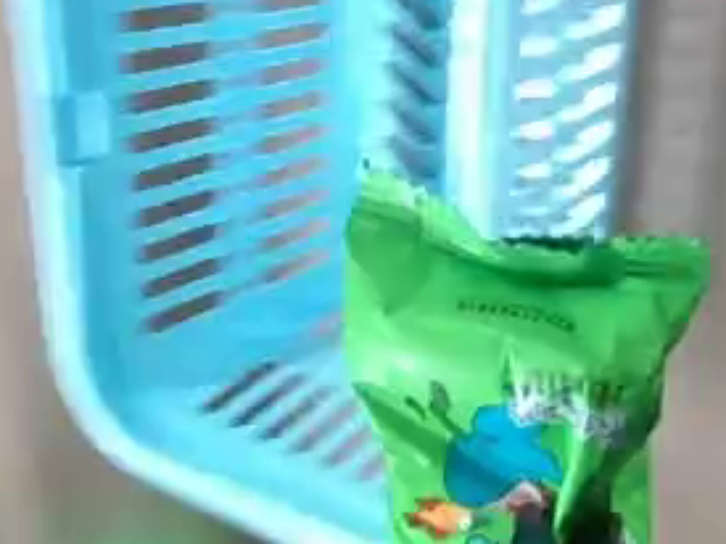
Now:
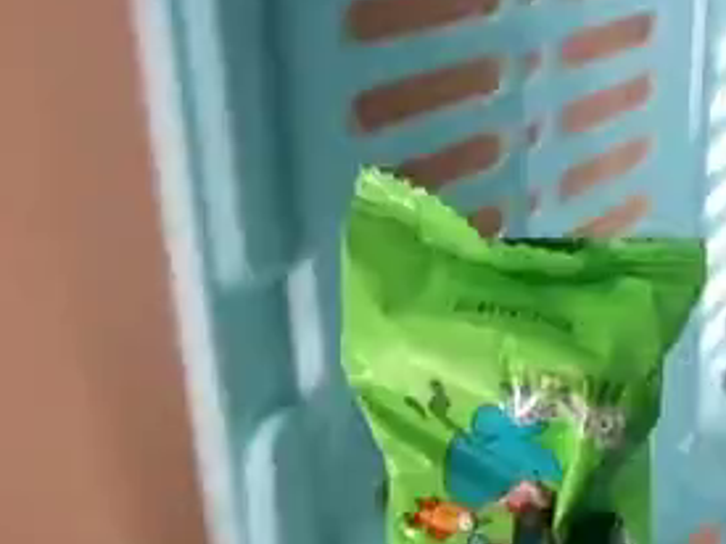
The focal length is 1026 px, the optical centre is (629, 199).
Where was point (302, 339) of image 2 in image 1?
[90, 129]
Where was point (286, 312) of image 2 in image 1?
[82, 114]
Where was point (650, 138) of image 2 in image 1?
[326, 59]
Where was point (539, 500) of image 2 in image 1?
moved
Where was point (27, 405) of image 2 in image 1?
out of view
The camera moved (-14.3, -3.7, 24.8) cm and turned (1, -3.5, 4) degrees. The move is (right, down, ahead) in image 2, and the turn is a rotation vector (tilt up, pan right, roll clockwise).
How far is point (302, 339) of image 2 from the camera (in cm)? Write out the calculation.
Same point in image 1: (90, 129)
Lens distortion: small
With the camera's turn undone = (90, 129) rotated by (-1, 3.5, -4) degrees = (165, 183)
Parallax in y = 183 - 339 = -156 px
Pixels from centre = 183 - 199 = -16 px
Depth = (focal length · move down - pixels from centre · move ahead) / parallax = (1026 · (-3.7) - (-16) · 24.8) / (-156) = (-3796.2 - (-396.8)) / (-156) = -3399.4 / (-156) = 21.8 cm
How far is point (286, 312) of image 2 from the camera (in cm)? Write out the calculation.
Same point in image 1: (82, 114)
Lens distortion: small
With the camera's turn undone = (82, 114) rotated by (-1, 3.5, -4) degrees = (157, 169)
Parallax in y = 169 - 312 = -143 px
Pixels from centre = 169 - 199 = -30 px
Depth = (focal length · move down - pixels from centre · move ahead) / parallax = (1026 · (-3.7) - (-30) · 24.8) / (-143) = (-3796.2 - (-744)) / (-143) = -3052.2 / (-143) = 21.3 cm
